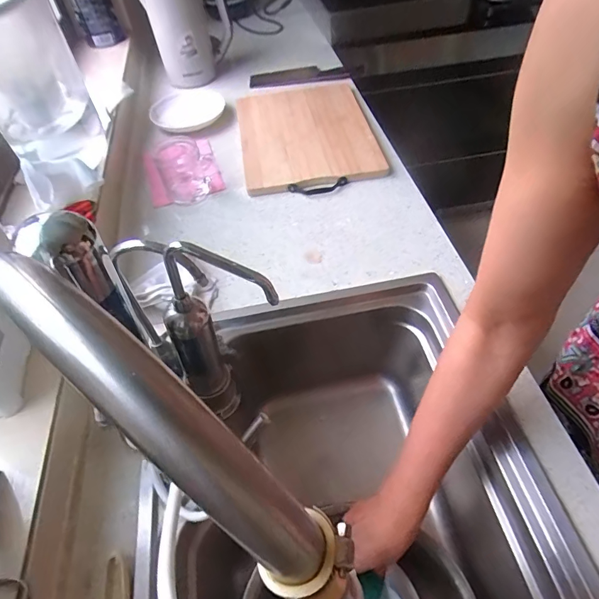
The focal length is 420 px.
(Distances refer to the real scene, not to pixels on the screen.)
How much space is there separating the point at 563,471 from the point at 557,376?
0.23m

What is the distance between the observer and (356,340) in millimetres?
667

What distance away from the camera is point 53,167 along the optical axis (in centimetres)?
65.6

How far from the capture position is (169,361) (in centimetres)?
50.5

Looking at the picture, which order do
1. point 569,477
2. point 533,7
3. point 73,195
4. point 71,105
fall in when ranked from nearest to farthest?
point 569,477
point 73,195
point 71,105
point 533,7

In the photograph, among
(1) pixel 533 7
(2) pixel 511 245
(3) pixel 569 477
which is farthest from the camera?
(1) pixel 533 7

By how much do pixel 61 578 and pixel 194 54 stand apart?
1.19 metres

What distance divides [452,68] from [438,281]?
1.41 m

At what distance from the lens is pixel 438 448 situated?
437 millimetres

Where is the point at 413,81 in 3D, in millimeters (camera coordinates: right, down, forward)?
(428, -818, 1563)

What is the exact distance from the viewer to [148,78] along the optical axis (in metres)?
1.31

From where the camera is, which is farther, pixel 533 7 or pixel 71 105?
pixel 533 7

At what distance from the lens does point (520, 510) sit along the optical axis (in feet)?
1.51

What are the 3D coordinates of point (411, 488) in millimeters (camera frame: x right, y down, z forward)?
(120, 203, 446)

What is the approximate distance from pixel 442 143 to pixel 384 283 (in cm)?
134.8

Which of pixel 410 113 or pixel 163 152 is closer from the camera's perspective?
pixel 163 152

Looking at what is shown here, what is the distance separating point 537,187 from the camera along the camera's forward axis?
0.29 m

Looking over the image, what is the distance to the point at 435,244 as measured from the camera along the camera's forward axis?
27.15 inches

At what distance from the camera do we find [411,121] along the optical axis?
5.294 feet

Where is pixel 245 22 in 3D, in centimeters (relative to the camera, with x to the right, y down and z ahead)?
(-20.6, -105.9, 159.2)

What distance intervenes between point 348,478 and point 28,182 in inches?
26.78

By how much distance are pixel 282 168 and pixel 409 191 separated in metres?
0.25

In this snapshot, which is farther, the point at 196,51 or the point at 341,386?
the point at 196,51
